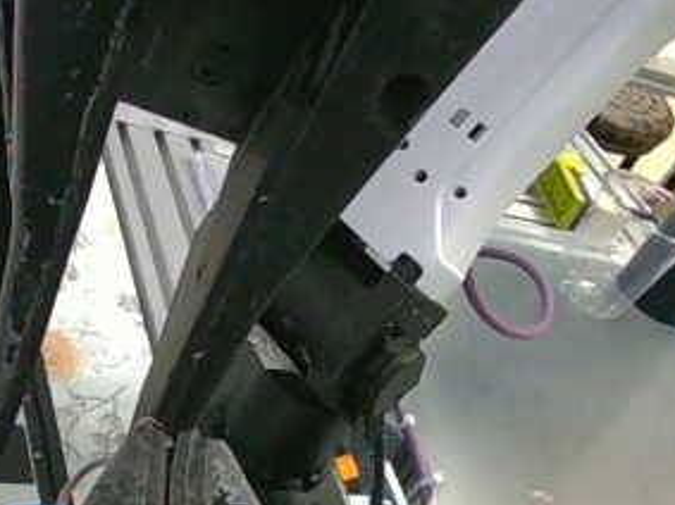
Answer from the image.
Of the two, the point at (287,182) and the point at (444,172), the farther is the point at (444,172).
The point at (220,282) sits 153 millimetres from the camera.
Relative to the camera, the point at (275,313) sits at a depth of 474 millimetres.
